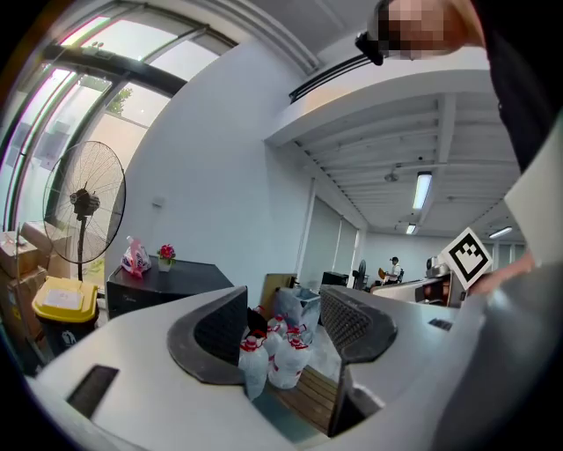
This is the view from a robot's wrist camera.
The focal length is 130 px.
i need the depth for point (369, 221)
roughly 461.1 centimeters

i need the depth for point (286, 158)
roughly 189.4 centimeters

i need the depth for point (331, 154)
roughly 193.1 centimeters

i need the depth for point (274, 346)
roughly 86.0 centimeters

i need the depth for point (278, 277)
roughly 183.2 centimeters

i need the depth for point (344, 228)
roughly 395.6 centimeters

